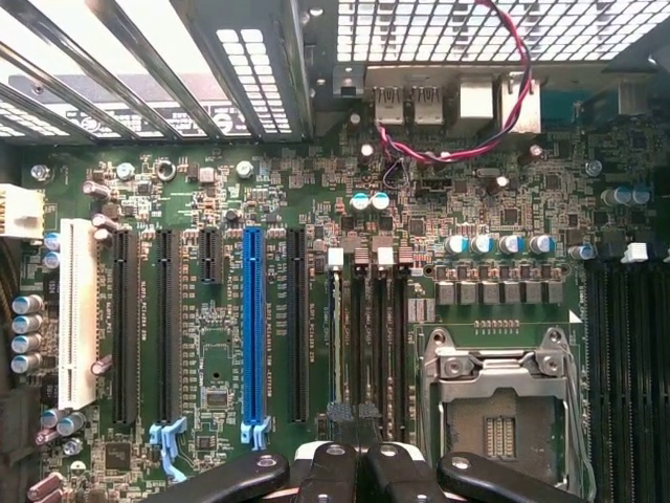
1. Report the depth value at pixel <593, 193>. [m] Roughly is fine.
0.20 metres
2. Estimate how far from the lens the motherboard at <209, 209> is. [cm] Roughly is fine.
20 centimetres
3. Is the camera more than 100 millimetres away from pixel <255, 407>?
Yes
